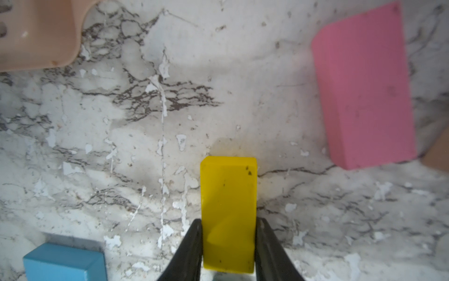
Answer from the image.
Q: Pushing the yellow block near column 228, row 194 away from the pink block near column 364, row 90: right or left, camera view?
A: left
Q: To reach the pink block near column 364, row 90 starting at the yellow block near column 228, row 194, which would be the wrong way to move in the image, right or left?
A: left
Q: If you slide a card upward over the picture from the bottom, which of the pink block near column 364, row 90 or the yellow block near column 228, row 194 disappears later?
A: the pink block
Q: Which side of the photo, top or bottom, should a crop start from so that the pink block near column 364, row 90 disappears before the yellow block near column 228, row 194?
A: top
